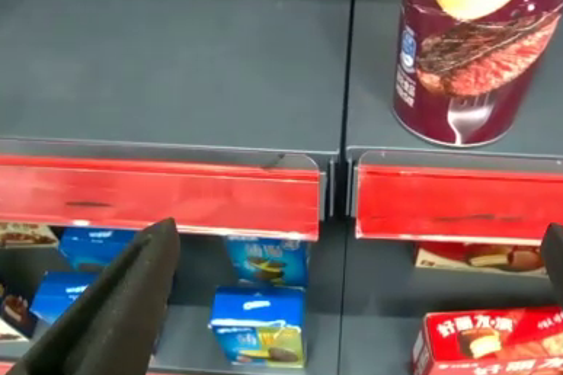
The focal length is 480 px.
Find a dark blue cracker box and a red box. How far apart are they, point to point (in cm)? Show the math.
Dark blue cracker box: at (255, 323), depth ≈ 47.2 cm
Red box: at (485, 348), depth ≈ 47.7 cm
Offset in the image plane ≈ 23.1 cm
Depth offset = 47.7 - 47.2 = 0.5 cm
Distance = √(offset in the image plane² + depth offset²) = √(23.1² + 0.5²) = 23.1 cm
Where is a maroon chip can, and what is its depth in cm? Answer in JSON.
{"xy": [474, 32], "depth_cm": 18.4}
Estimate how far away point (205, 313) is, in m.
0.601
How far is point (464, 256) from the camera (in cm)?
59.6
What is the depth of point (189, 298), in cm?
61.2
